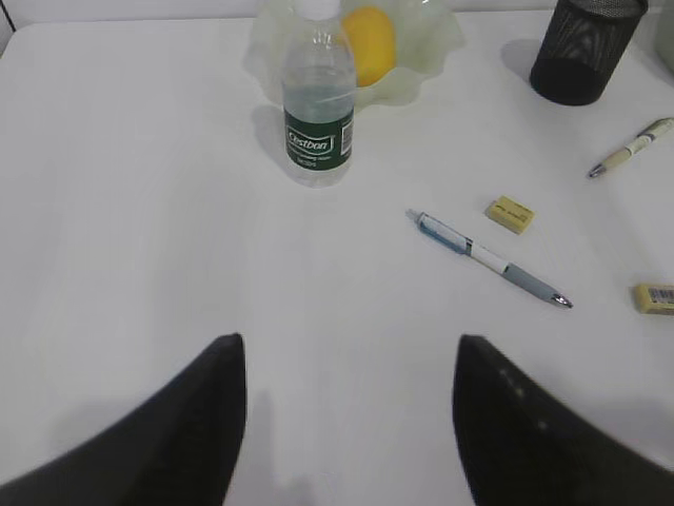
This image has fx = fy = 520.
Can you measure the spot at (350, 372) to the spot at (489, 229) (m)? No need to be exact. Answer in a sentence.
The spot at (350, 372) and the spot at (489, 229) sit about 0.18 m from each other.
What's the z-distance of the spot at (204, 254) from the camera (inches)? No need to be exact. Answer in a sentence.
From the lens, the spot at (204, 254) is about 17 in away.
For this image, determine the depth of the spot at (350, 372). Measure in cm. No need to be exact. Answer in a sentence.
The spot at (350, 372) lies at roughly 37 cm from the camera.
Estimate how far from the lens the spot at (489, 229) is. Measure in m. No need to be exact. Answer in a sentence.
The distance from the camera to the spot at (489, 229) is 0.45 m.
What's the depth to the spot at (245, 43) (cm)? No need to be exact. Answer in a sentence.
In camera coordinates, the spot at (245, 43) has a depth of 61 cm.
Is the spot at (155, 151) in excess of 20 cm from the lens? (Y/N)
Y
